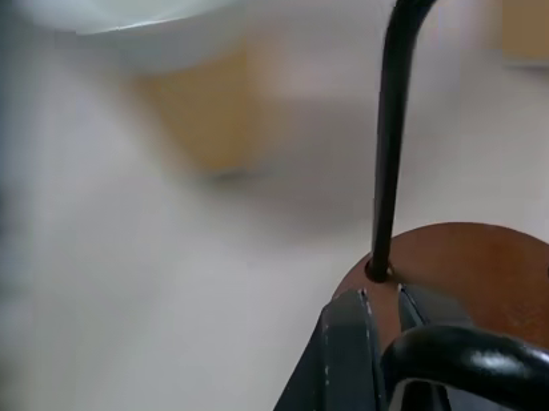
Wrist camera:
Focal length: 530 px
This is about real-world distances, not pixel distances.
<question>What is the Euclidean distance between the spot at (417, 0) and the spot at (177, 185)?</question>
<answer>approximately 177 millimeters</answer>
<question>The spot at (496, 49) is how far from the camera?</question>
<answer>approximately 251 millimeters</answer>
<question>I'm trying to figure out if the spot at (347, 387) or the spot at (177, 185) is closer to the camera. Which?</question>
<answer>the spot at (347, 387)</answer>
